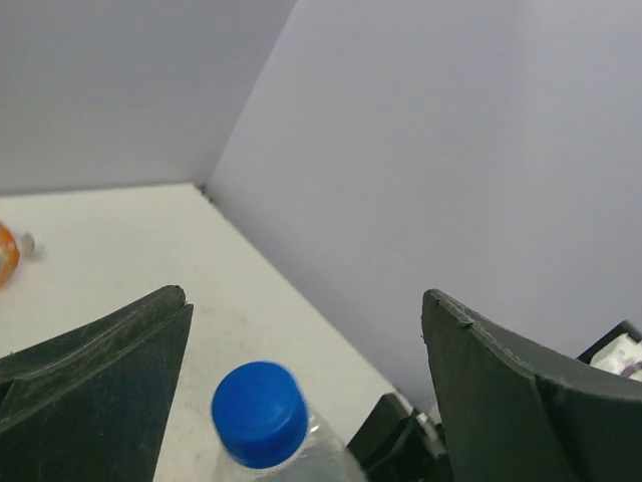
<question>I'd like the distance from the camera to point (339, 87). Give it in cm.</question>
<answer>about 86.6 centimeters</answer>
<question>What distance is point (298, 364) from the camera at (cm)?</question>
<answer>about 75.3 centimeters</answer>
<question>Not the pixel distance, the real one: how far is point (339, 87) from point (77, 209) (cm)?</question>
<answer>about 54.0 centimeters</answer>
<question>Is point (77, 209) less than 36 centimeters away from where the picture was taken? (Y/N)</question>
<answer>N</answer>
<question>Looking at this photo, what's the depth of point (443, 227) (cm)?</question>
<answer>about 80.3 centimeters</answer>
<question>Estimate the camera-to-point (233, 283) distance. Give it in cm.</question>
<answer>about 82.8 centimeters</answer>
